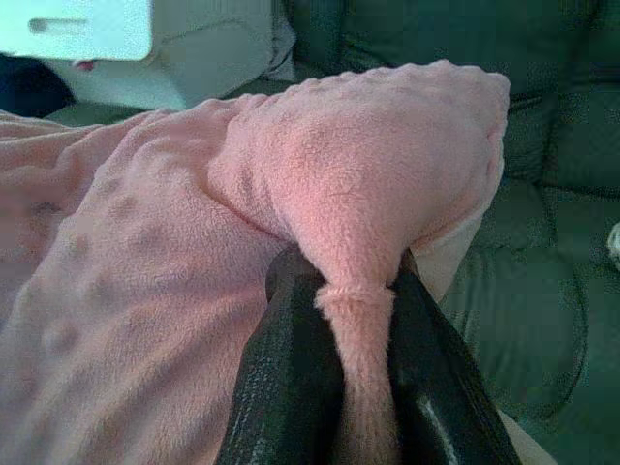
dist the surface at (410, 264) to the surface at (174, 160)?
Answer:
9.0 centimetres
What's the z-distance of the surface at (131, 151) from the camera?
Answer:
14.9 centimetres
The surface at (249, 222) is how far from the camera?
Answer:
10.6 centimetres
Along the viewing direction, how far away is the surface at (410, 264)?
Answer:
7.4 centimetres
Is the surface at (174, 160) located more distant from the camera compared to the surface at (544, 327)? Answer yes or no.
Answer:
No
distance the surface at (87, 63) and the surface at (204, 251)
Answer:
64.0 centimetres
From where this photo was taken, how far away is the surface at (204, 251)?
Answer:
10.2 centimetres
